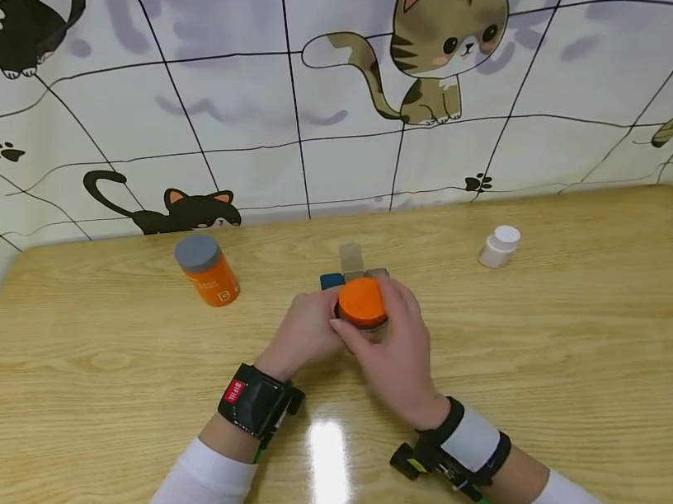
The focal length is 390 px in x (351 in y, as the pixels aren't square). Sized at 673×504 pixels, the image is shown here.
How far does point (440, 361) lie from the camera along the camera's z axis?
17.73 inches

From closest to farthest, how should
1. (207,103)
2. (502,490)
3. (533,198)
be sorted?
(502,490) < (207,103) < (533,198)

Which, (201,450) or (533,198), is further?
(533,198)

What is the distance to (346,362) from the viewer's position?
1.425 feet

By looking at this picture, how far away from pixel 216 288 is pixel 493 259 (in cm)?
34.5

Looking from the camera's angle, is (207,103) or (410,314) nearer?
(410,314)

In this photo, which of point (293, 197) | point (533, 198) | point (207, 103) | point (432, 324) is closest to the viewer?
point (207, 103)

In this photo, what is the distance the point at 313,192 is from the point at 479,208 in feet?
0.806

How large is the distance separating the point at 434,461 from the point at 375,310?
0.476 feet

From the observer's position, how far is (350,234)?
57.6cm

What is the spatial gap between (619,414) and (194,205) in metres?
0.553

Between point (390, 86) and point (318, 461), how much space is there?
2.052m

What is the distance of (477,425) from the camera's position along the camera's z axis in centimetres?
32.0

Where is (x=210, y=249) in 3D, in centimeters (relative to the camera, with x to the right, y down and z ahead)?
(-14.3, -0.4, 43.2)

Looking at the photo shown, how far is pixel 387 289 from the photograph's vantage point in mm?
374

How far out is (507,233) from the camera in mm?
493

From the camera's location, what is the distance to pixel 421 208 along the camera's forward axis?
0.609 m

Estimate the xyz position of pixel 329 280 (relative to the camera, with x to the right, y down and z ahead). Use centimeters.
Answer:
(-0.9, 4.1, 50.2)

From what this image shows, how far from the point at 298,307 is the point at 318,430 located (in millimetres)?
1976

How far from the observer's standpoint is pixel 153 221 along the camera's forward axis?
1.851ft

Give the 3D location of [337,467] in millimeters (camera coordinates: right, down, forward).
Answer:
(7, 1058, 1691)

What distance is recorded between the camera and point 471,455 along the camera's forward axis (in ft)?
1.007

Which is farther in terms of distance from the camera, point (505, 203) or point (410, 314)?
point (505, 203)
